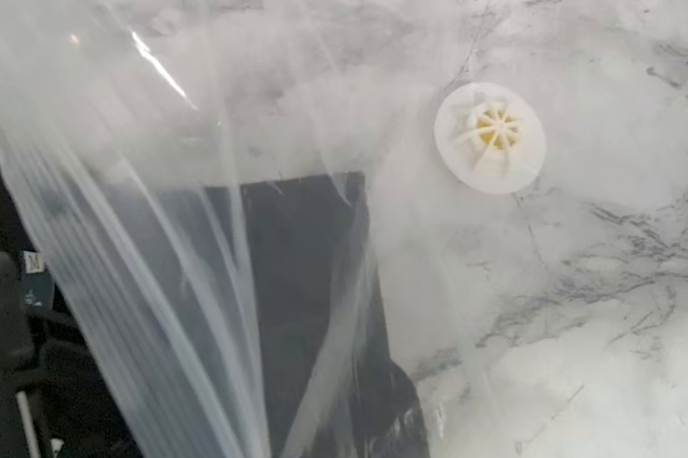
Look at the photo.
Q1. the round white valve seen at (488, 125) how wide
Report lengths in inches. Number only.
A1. 2.2

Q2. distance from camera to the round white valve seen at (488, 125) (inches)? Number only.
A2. 11.1

